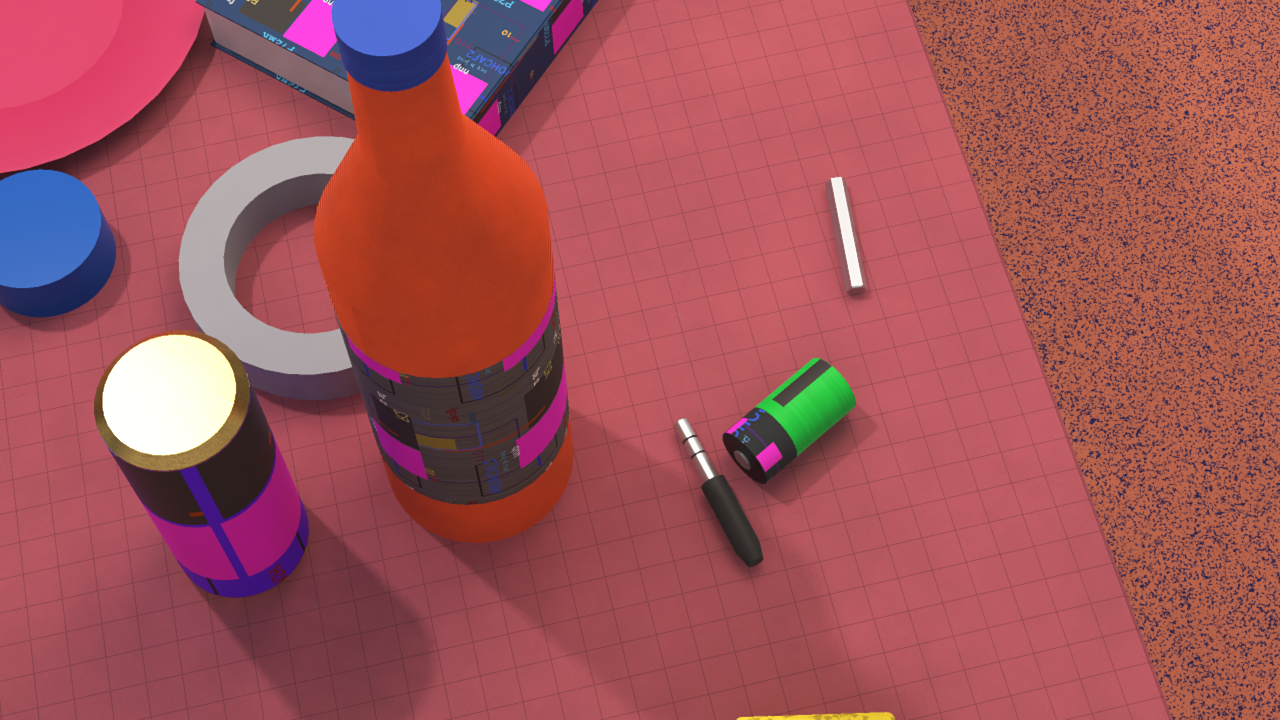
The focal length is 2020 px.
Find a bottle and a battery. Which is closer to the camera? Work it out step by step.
Bottle: pixel (443, 287), depth ≈ 62.7 cm
Battery: pixel (789, 420), depth ≈ 79.7 cm
Comparison: 62.7 < 79.7
Closer to the camera: bottle
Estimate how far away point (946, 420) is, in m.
0.824
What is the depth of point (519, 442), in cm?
73.3
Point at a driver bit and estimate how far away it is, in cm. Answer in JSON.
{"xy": [846, 236], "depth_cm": 85.4}
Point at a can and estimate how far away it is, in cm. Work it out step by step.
Pixel: (203, 461)
Endpoints: (136, 494), (273, 435)
Size in pixels = √((273 − 136)² + (494 − 435)²) = 149 px
Real size ≈ 5.1 cm
Depth = focal length × real size / size in pixels = 2020 × 5.1 / 149 = 69.1 cm
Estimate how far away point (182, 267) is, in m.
0.833
